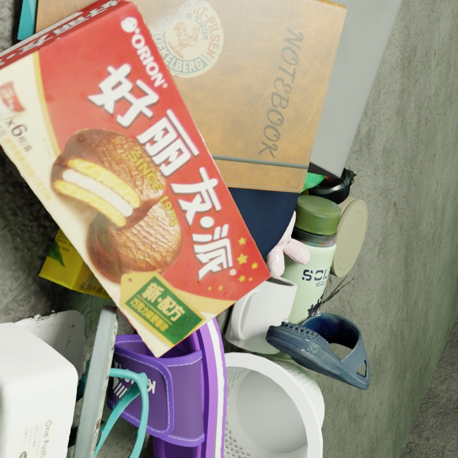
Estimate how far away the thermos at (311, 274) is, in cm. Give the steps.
Edges: (322, 197), (295, 323)
Actual span parallel to the image plane: about 18.3 cm
Apparent span = sqrt((322 - 295)^2 + (323 - 197)^2) = 129 px
Focal length: about 580 px
Distance from the camera = focal length * actual span / apparent span = 580 * 18.3 / 129 = 82.3 cm
